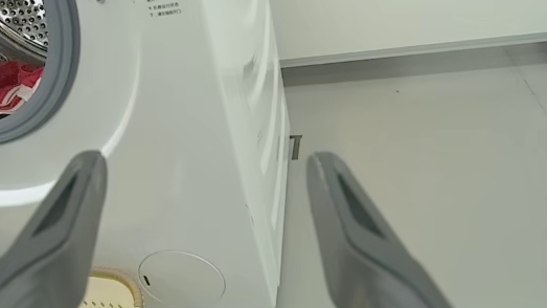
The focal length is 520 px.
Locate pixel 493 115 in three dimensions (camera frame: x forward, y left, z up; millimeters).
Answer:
(1042, -398, 72)

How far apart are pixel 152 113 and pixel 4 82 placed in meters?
0.26

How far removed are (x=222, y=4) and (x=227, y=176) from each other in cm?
17.3

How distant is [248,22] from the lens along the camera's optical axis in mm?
661

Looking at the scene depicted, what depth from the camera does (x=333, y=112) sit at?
112.6cm

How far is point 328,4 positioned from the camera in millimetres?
1082

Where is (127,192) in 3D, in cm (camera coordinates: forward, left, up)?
(56.3, 16.5, -4.1)

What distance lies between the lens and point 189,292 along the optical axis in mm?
661

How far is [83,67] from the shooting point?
49.6cm

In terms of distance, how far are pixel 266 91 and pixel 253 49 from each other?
0.344 feet

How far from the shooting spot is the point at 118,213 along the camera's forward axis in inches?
22.91

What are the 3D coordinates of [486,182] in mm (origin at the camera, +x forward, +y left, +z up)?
(883, -328, -44)

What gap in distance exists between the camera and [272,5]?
42.67 inches

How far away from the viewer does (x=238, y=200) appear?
566 mm

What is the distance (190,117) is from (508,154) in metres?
0.64

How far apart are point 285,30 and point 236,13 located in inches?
22.32

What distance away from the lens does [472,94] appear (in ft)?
3.67
